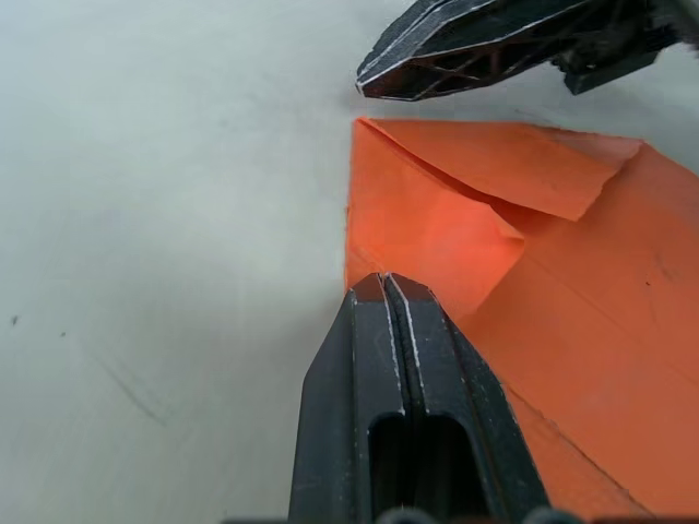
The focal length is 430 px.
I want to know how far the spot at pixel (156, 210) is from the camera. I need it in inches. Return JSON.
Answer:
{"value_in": 4.5}
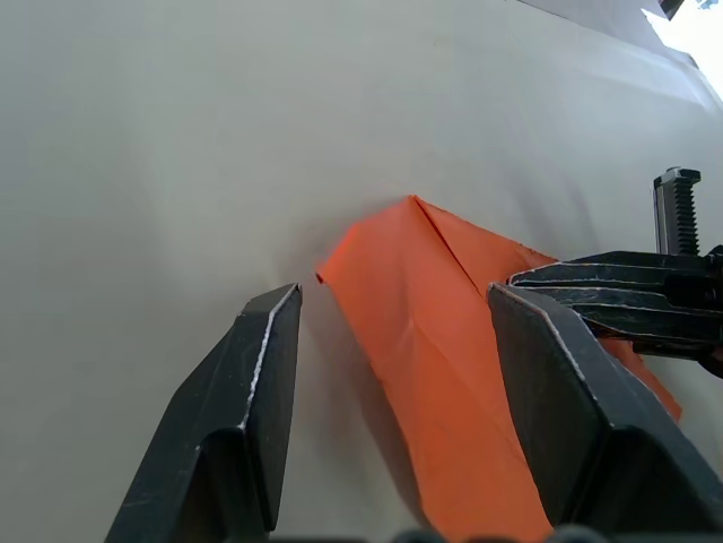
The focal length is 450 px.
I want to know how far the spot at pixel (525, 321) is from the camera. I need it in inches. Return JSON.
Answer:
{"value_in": 3.2}
